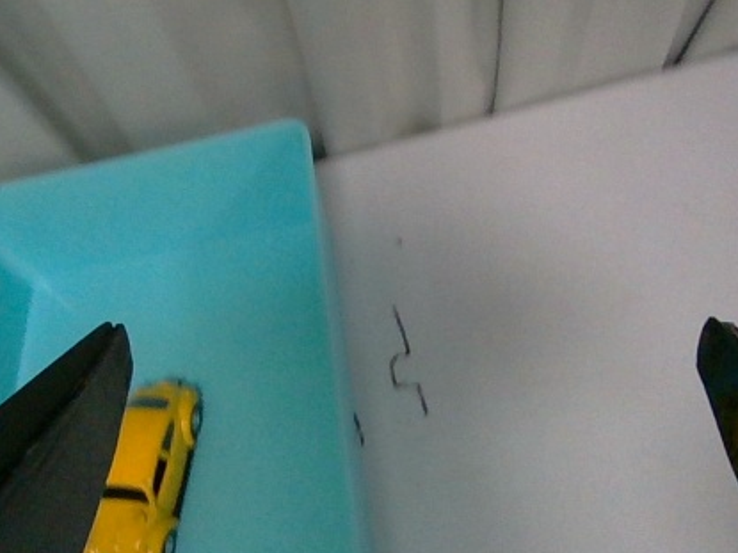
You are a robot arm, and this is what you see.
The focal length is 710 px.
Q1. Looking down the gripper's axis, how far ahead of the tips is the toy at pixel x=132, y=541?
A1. about 5.7 in

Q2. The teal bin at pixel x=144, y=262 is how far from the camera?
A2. about 19.7 in

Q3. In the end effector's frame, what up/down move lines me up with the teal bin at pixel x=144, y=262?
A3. 9.1 in down

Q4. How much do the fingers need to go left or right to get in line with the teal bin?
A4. 5.7 in left

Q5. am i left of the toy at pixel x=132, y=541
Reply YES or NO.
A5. NO

